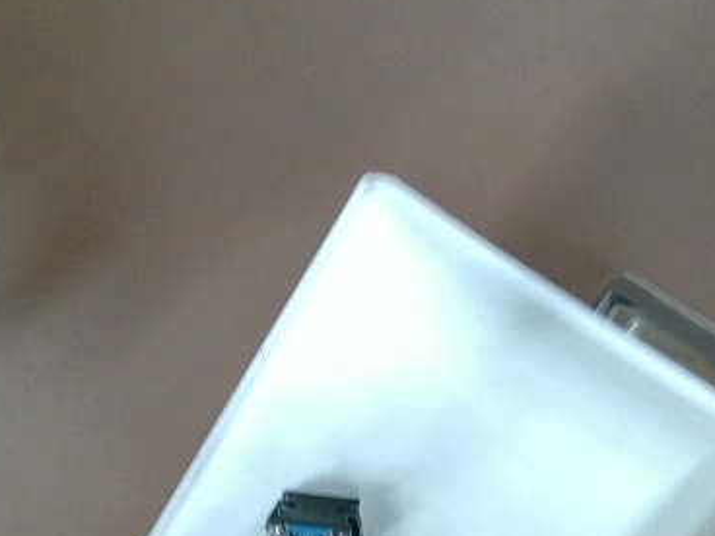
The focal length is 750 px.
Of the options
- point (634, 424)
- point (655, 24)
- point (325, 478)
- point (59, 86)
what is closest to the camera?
point (634, 424)

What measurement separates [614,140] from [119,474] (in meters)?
0.41

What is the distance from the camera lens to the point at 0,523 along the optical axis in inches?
22.27

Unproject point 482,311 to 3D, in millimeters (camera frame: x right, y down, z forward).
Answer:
(48, 17, 287)

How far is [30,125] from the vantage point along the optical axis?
511 millimetres

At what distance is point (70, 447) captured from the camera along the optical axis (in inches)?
21.57

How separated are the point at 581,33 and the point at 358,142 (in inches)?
5.98

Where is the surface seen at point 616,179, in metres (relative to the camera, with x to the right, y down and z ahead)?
(0.164, -0.056, 0.474)

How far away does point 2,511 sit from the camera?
56.4cm

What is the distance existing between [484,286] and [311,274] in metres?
0.07

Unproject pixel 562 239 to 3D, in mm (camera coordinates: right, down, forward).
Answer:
(133, -18, 484)

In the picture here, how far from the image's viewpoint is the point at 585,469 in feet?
0.95

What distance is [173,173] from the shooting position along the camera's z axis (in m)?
0.51

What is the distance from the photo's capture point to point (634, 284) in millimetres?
477

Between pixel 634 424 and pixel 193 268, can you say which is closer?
pixel 634 424

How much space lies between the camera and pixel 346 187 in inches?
19.42

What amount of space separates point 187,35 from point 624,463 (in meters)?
0.37

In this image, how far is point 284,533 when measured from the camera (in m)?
0.28

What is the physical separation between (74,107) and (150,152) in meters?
0.06

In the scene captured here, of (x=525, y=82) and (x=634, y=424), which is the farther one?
(x=525, y=82)

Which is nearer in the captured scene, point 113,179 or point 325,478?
point 325,478

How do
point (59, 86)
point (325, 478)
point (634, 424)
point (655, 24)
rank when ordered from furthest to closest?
1. point (59, 86)
2. point (655, 24)
3. point (325, 478)
4. point (634, 424)

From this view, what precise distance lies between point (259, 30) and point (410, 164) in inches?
4.98
